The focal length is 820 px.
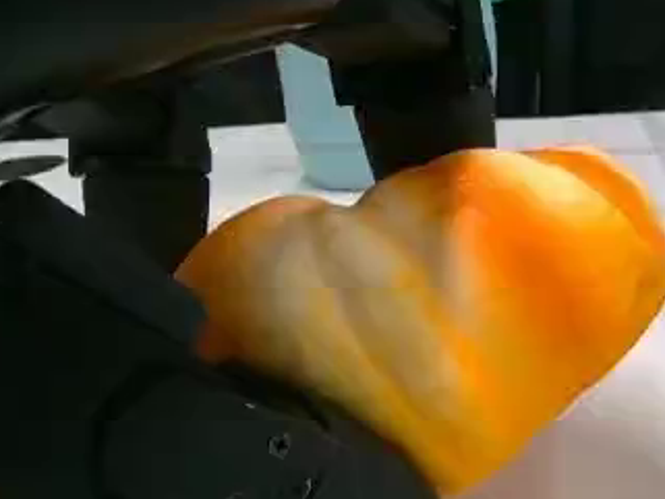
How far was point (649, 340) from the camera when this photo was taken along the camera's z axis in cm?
22.2

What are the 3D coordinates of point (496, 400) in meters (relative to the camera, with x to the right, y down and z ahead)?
(0.024, 0.022, 0.120)

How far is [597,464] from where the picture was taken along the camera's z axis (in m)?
0.174

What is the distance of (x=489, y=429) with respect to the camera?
0.394 feet

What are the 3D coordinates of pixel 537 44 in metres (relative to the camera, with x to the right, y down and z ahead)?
(0.137, -0.137, 0.536)

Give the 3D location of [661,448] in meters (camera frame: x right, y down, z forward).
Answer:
(0.072, 0.044, 0.176)

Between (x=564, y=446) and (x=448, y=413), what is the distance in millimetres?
76

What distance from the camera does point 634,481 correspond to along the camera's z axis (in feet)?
0.549

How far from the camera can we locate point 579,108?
529 mm

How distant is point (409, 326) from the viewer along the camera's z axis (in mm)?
118

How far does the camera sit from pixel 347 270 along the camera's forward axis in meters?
0.121

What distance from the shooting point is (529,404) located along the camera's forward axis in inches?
4.93

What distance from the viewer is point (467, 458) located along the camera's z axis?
12.0 centimetres
